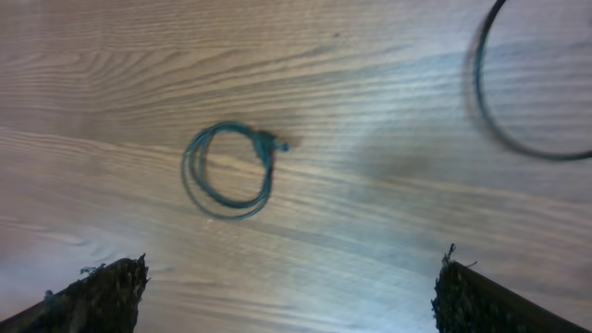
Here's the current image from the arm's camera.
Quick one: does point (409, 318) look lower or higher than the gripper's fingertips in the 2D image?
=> Point (409, 318) is lower in the 2D image.
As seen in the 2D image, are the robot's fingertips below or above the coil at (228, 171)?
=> The robot's fingertips appear below the coil at (228, 171) in the 2D image.
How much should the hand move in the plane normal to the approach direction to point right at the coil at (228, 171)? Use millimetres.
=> Go 78 millimetres left and 82 millimetres down.
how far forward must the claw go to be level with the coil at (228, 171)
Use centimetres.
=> Around 24.4 centimetres forward.
